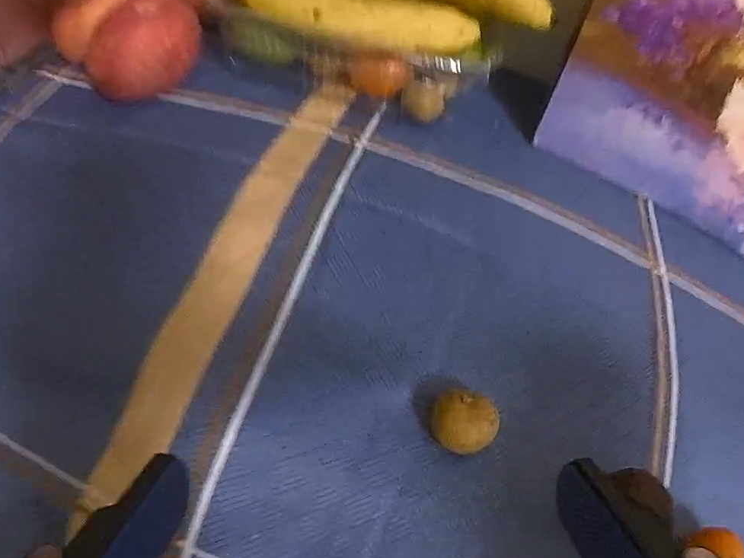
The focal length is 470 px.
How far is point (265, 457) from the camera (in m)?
0.165
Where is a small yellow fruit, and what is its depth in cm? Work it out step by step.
Position in the image: (464, 421)
Edges: (454, 452), (474, 392)
Span in pixels = √((474 − 454)² + (452 − 392)²) = 63 px
Actual span ≈ 2.4 cm
Distance = focal length × actual span / span in pixels = 470 × 2.4 / 63 = 17.9 cm
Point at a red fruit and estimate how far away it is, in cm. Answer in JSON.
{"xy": [147, 43], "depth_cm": 21.1}
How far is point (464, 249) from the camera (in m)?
0.226
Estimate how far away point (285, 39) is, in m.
0.241
